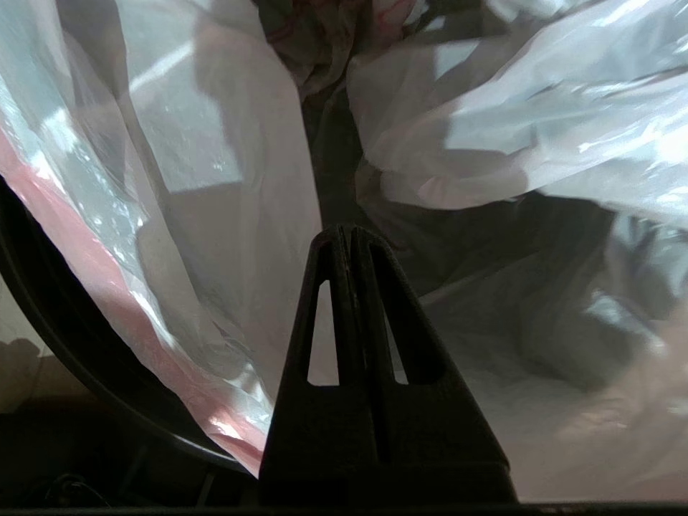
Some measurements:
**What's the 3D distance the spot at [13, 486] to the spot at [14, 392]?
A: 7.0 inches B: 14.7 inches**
A: 7.0 inches

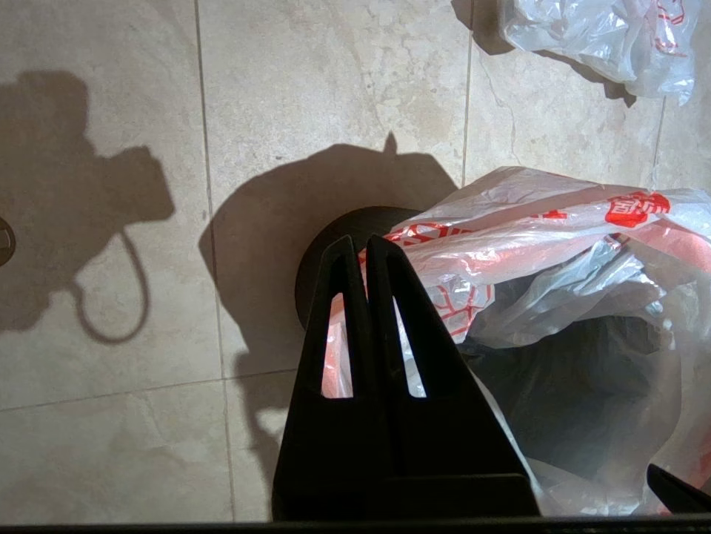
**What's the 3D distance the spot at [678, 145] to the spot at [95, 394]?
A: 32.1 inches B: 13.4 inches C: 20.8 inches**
A: 32.1 inches

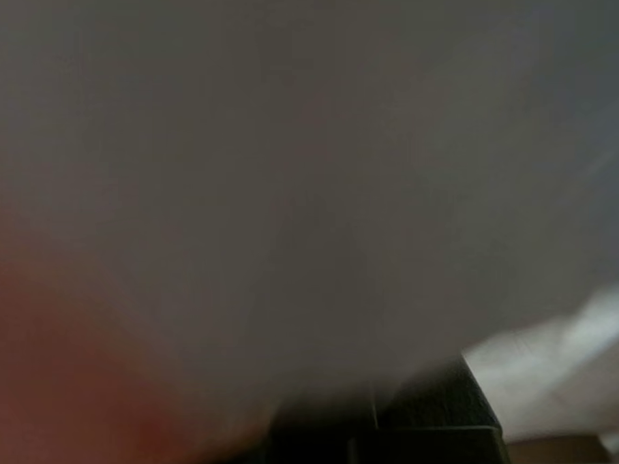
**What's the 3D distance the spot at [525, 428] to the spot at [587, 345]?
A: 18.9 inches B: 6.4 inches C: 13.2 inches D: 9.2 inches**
C: 13.2 inches

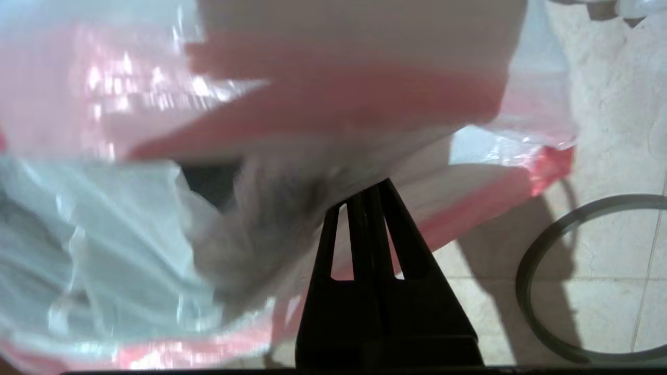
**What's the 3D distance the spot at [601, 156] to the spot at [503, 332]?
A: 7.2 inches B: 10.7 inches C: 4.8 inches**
B: 10.7 inches

